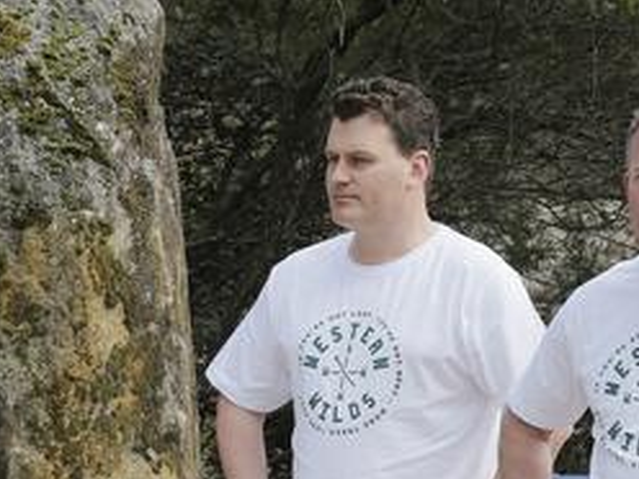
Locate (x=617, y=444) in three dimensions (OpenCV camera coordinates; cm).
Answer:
(48, 33, 787)

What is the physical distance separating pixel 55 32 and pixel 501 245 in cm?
481

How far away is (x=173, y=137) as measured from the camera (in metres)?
15.4

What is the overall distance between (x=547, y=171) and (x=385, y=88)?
6683 mm

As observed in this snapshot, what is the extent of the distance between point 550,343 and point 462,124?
692 cm

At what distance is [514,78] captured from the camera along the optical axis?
1511 centimetres

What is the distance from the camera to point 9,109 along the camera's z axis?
1060 centimetres

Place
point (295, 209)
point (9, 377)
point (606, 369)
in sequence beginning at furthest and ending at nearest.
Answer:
point (295, 209), point (9, 377), point (606, 369)

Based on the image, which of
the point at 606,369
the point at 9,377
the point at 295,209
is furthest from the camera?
the point at 295,209

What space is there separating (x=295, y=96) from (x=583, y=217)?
141 cm

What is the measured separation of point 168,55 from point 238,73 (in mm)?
225

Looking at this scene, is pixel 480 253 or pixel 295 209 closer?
pixel 480 253

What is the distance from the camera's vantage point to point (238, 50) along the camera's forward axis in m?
15.0

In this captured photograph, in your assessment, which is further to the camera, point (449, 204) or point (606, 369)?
point (449, 204)

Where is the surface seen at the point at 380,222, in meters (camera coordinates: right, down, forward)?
(0.11, -0.03, 8.86)

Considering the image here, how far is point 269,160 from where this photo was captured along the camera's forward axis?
15.1 metres

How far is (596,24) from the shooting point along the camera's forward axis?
14.8 m

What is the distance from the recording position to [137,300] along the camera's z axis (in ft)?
35.0

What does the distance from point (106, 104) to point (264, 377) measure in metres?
1.68

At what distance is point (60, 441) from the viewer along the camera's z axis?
10371 mm

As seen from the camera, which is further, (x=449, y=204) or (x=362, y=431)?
(x=449, y=204)

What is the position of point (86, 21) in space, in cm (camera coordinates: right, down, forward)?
(-52, -49, 1083)

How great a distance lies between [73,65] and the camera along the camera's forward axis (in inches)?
423
